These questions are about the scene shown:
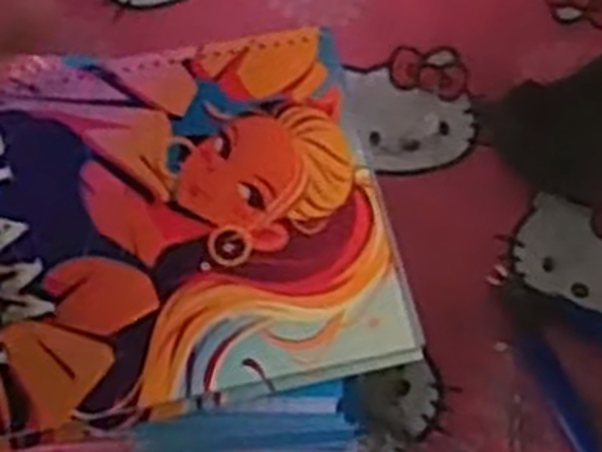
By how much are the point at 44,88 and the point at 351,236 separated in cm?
14.0

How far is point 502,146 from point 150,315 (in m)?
0.24

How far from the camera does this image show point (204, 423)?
44.2 cm

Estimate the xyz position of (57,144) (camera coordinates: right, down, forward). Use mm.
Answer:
(-98, -33, 459)

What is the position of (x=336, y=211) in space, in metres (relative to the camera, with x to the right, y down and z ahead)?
(0.014, -0.006, 0.453)

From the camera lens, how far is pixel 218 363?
17.03 inches

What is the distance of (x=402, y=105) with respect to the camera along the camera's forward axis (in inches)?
24.08

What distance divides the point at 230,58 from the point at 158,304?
0.11 metres

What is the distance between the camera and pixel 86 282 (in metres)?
0.44

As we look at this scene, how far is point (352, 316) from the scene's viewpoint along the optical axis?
1.445ft

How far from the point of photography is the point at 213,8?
0.63 metres

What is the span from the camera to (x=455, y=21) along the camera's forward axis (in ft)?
2.05

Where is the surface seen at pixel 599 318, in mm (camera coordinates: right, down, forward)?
(152, 47, 574)

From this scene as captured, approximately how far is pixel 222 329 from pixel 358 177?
0.08 meters

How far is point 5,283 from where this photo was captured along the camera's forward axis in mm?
438

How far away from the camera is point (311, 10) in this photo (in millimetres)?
629
